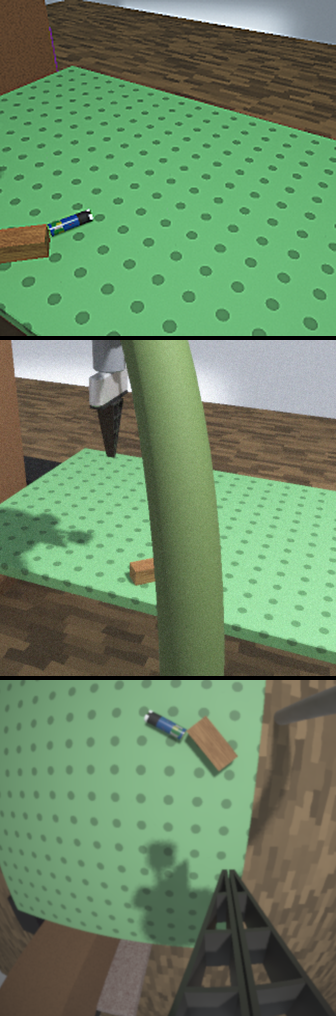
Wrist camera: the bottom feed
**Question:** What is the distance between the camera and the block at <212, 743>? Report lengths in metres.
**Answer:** 0.294

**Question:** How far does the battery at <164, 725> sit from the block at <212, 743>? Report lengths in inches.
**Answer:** 3.2

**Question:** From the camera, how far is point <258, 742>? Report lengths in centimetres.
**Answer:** 30.8

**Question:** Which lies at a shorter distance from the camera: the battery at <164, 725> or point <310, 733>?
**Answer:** battery at <164, 725>

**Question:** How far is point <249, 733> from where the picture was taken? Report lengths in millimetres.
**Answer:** 304

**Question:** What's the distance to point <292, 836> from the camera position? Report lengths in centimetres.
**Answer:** 125.2

